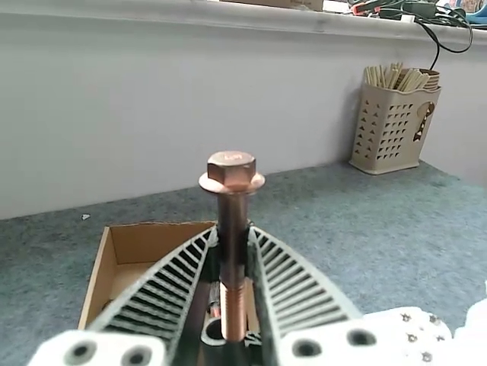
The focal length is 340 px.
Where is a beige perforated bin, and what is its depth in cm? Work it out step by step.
Position in the image: (394, 118)
Endpoints: (387, 172), (400, 92)
Size in pixels = sqrt((400 - 387)**2 + (172 - 92)**2) = 81 px
True size ~ 15.8 cm
Distance from the camera = focal length * true size / size in pixels = 340 * 15.8 / 81 = 66.3 cm
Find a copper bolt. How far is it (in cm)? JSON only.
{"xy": [232, 177], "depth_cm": 11.1}
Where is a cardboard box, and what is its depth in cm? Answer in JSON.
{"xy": [131, 248], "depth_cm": 37.2}
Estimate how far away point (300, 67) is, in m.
0.565
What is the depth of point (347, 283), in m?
0.383
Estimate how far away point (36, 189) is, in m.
0.449
